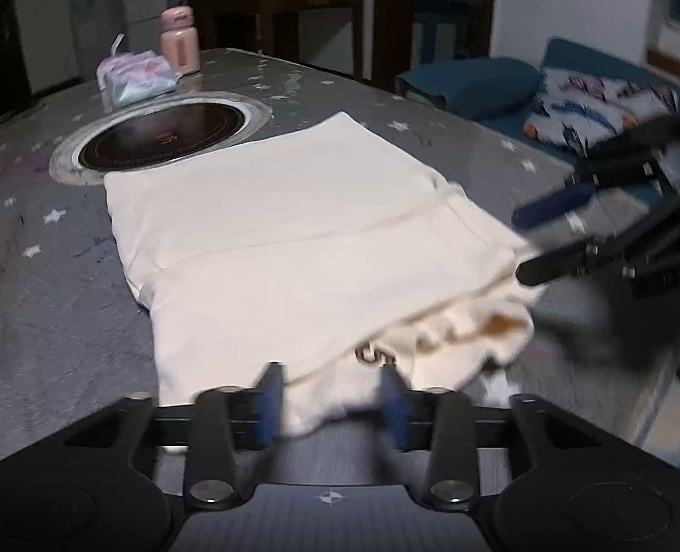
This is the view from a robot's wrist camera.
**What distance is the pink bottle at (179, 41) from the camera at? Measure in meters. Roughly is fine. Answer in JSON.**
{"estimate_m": 0.69}

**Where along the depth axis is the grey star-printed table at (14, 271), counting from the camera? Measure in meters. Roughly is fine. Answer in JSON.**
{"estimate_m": 0.27}

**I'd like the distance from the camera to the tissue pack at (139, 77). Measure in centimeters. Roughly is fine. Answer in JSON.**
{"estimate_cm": 60}

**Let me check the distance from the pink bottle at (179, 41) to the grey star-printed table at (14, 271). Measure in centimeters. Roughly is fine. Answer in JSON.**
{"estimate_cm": 63}

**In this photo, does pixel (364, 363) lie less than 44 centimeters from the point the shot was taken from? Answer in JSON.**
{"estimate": true}

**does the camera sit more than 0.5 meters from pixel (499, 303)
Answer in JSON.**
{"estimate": false}

